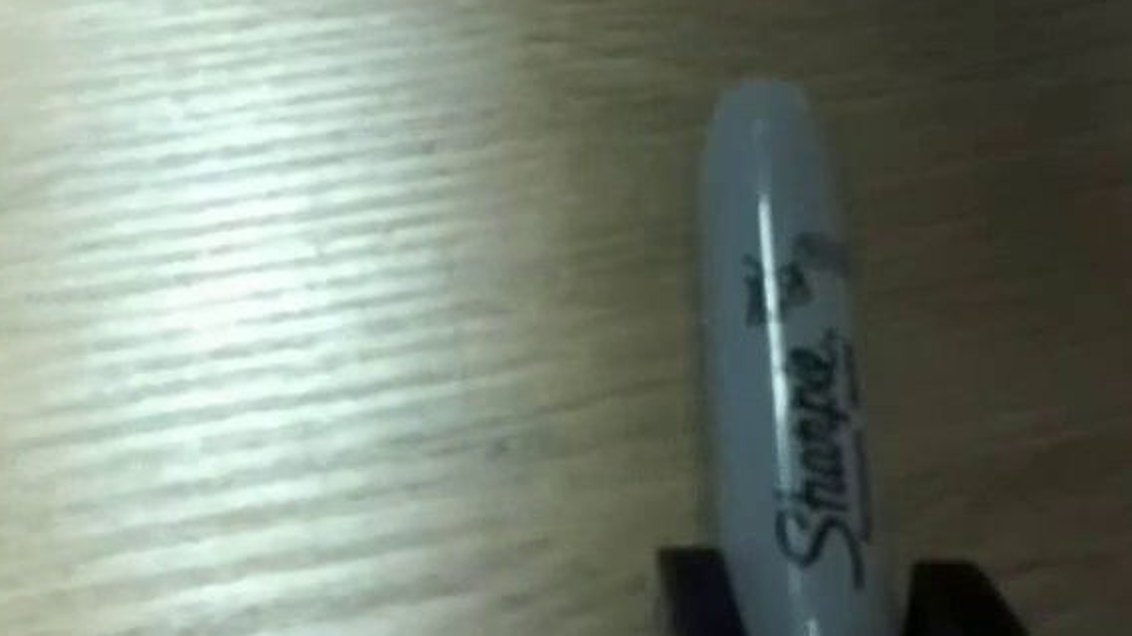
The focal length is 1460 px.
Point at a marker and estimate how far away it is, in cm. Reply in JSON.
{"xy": [796, 519], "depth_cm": 16.6}
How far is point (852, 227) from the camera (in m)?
0.205
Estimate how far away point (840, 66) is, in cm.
21.3
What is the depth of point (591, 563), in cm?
18.6
